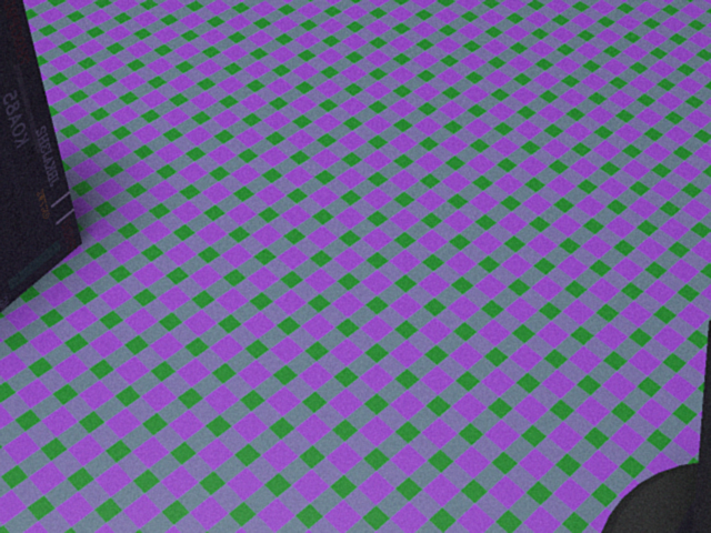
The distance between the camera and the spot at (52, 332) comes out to 22.4 inches.
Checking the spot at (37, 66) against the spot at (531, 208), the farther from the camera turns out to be the spot at (531, 208).
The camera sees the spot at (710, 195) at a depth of 25.4 inches.
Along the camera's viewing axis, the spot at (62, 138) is 25.9 inches out.
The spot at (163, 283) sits 23.3 inches from the camera.
